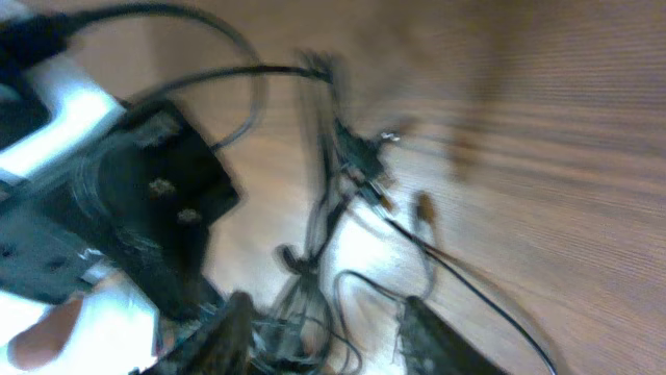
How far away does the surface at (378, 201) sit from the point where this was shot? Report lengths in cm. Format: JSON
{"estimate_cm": 28.9}
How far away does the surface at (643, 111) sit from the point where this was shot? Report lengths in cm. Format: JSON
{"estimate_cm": 14.3}
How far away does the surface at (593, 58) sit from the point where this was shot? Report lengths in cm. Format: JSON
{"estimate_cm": 15.3}
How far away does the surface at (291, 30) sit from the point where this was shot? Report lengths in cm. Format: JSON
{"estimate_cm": 34.0}
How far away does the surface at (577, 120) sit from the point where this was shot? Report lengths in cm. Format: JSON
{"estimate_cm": 16.3}
